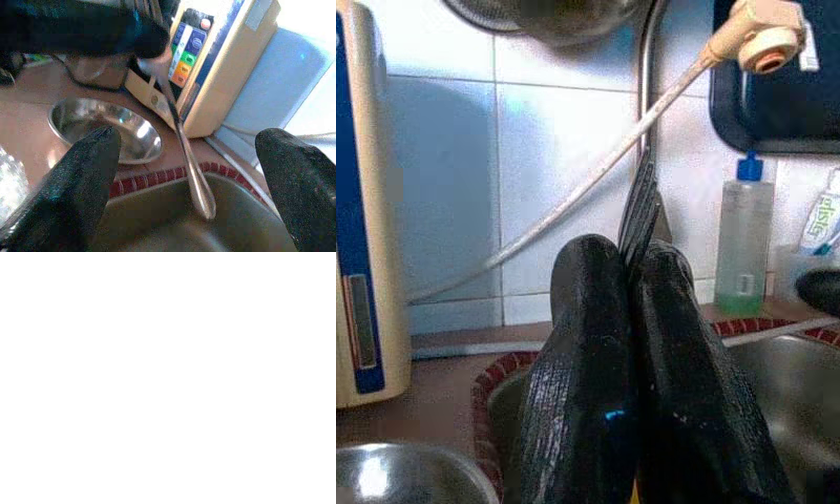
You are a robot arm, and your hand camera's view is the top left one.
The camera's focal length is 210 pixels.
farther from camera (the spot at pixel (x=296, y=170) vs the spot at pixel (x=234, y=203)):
The spot at pixel (x=234, y=203)
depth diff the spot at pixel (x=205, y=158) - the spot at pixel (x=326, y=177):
332 mm
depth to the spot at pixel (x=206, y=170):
379 mm
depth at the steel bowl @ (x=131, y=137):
348 mm
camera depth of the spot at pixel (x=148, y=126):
353 mm
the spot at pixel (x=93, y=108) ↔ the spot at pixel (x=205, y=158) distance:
219 mm
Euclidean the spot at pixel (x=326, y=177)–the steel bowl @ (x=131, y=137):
304 mm
